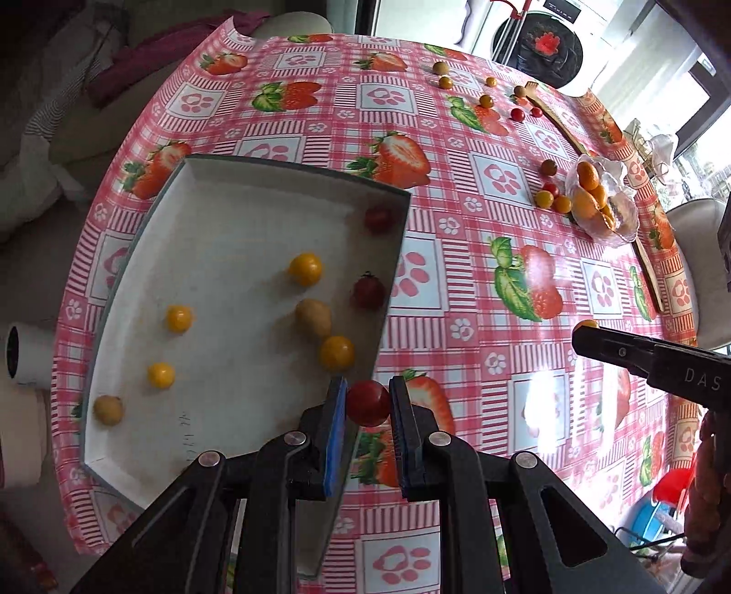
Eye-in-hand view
What's nearer the camera in this picture, the orange tomato at (586, 323) or point (553, 398)? Answer: orange tomato at (586, 323)
Which is farther away in this picture, point (255, 493) or point (278, 180)? Answer: point (278, 180)
Estimate the camera's range to point (235, 304). Measure in centimetres. Just the number. Answer: 19.6
